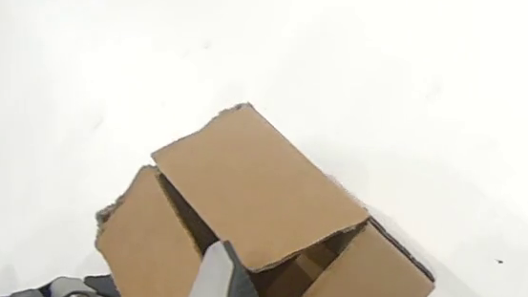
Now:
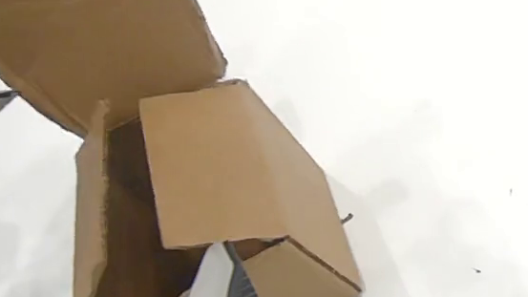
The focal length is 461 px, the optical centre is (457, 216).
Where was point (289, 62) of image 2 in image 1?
[302, 59]
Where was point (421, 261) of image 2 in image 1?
[443, 254]
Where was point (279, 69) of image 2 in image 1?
[292, 67]
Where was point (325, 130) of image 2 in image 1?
[340, 126]
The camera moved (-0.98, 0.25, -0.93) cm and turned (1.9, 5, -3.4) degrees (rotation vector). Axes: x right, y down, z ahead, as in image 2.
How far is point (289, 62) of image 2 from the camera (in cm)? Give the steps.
Match in image 1: (302, 59)
Lens distortion: too large to triangulate
Depth: about 29.6 cm
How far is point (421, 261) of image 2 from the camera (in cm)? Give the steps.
Match in image 1: (443, 254)
Lens distortion: small
With the camera's turn undone = (443, 254) rotated by (-1.9, -5, 3.4) degrees = (400, 268)
Disparity in x = 400 - 421 = -21 px
Pixels from centre = 400 - 457 = -57 px
Depth = (focal length * move right - pixels from centre * move ahead) / disparity = (461 * (-0.98) - (-57) * (-0.93)) / (-21) = (-451.78 - 53.01) / (-21) = -504.79 / (-21) = 24.0 cm
